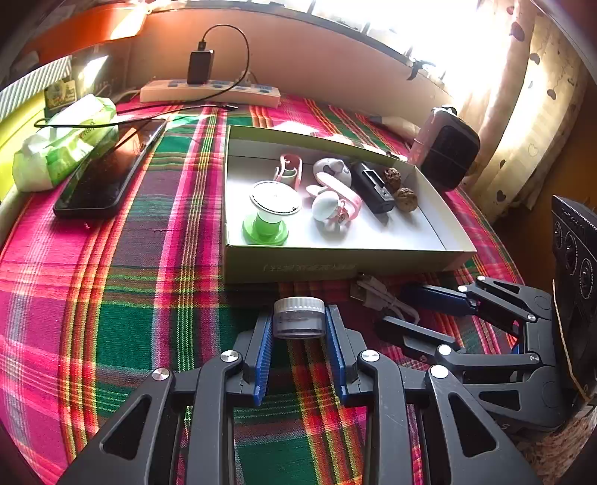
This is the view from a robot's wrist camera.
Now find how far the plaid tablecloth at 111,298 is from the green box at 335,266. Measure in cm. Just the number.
14
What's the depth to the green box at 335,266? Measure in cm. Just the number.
14
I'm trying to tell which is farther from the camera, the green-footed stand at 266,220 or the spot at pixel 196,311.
green-footed stand at 266,220
